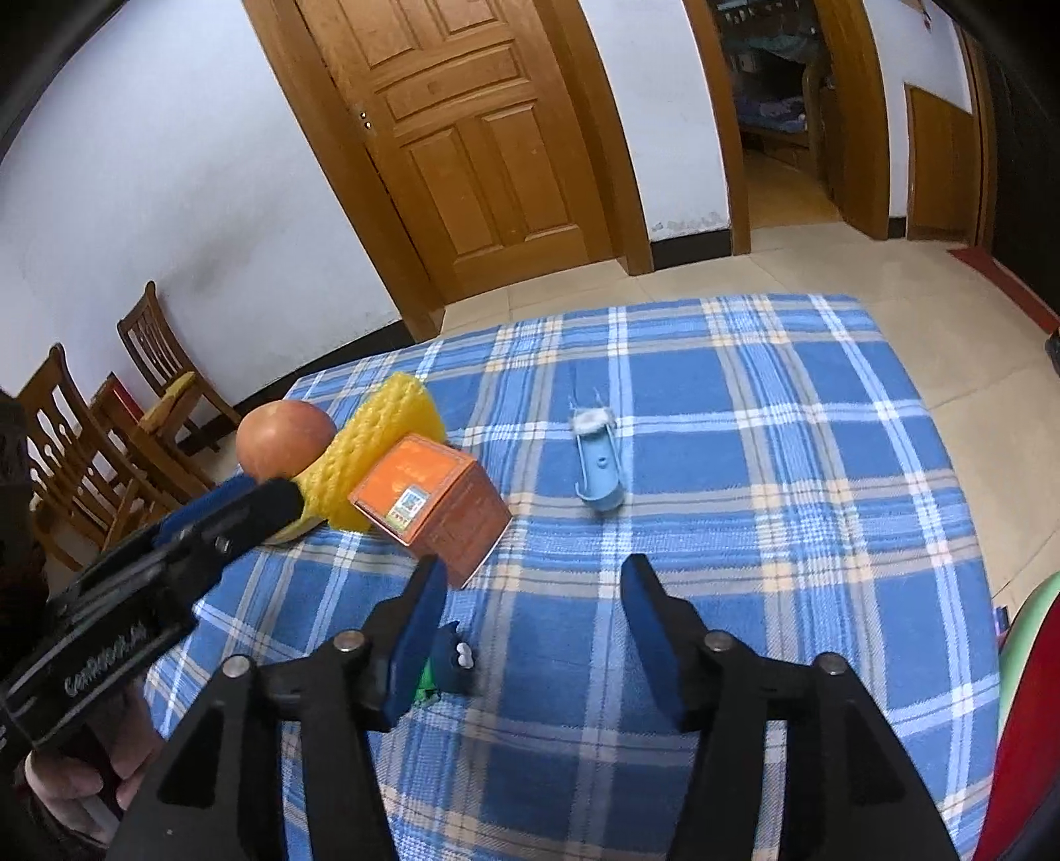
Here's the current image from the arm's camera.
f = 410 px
Question: How wide do my fingers need to spread to hold the box?
Answer: Somewhere near 0.044 meters.

Question: Which one's nearer, the box or the blue plaid tablecloth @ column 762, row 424?
Answer: The box, it seems.

Question: Need the box's length.
Answer: Estimated 0.064 meters.

Question: i need the depth for the worktop
Answer: Looks like 0.160 meters.

